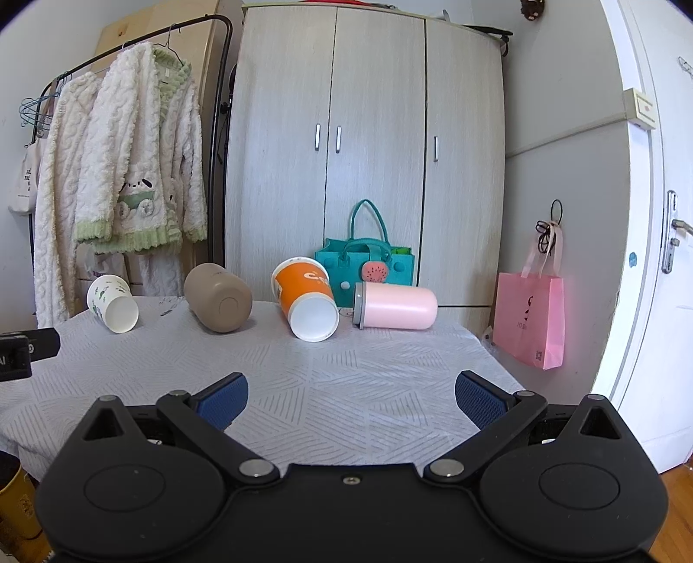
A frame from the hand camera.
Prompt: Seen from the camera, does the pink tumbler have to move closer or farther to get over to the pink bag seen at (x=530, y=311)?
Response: farther

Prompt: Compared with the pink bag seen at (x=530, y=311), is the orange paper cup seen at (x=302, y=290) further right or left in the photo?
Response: left

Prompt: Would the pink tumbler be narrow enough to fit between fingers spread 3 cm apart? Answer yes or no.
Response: no

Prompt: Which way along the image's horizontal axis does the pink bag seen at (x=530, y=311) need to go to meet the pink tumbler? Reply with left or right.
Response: left

